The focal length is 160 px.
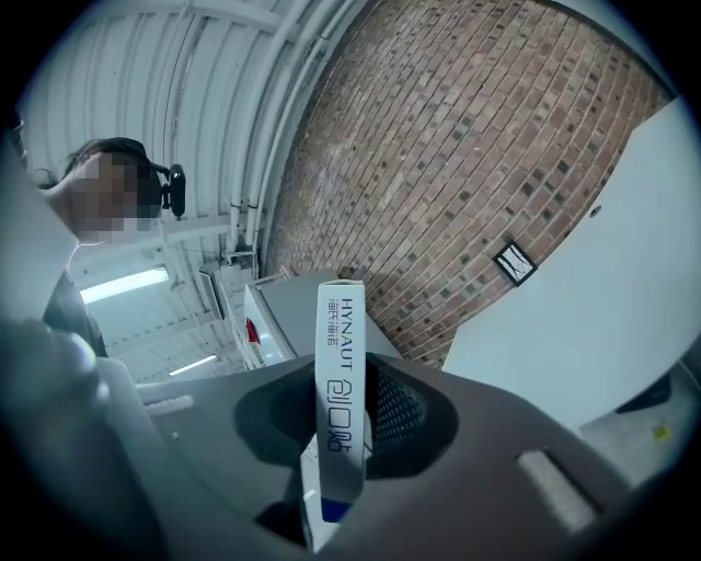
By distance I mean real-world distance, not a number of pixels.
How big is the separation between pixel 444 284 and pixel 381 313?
43.0 centimetres

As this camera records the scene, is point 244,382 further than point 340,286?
No

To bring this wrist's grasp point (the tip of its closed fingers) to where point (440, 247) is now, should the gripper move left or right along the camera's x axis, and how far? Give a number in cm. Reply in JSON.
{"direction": "right", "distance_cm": 41.7}

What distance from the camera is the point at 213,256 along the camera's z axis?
1.863 m

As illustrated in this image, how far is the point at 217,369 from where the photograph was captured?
3.752 metres

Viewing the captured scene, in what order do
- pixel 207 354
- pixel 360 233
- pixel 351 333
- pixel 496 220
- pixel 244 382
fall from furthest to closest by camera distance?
pixel 207 354, pixel 360 233, pixel 496 220, pixel 351 333, pixel 244 382

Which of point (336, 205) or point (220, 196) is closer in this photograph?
point (336, 205)

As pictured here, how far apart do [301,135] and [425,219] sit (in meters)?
1.231

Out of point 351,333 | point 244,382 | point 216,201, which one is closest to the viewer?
point 244,382

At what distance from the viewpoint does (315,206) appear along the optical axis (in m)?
1.175

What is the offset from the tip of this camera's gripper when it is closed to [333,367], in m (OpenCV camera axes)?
(-0.001, -0.007, -0.032)

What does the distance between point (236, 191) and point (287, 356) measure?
1417 millimetres

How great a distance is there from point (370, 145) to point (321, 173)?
1.403ft

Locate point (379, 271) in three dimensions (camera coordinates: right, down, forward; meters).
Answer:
(0.171, -0.014, 0.942)

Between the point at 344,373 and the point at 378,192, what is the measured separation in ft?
2.962

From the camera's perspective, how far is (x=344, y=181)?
0.949 metres

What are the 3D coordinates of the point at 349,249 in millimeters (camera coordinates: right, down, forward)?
(1, -157, 1052)

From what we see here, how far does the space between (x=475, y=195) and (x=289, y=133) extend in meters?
1.491

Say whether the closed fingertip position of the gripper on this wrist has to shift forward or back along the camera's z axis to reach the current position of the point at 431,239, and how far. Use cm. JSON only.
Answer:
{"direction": "forward", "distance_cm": 60.0}

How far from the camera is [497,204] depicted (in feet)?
1.590

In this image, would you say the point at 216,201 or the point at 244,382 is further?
the point at 216,201

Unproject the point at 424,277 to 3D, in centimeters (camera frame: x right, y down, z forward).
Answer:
(36.7, 2.1, 77.1)

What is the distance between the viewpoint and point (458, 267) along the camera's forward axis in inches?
25.65

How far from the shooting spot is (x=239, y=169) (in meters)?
1.069

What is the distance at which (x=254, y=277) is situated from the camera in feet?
7.041

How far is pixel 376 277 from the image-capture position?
97.0cm

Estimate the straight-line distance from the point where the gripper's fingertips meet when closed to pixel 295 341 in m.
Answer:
0.658
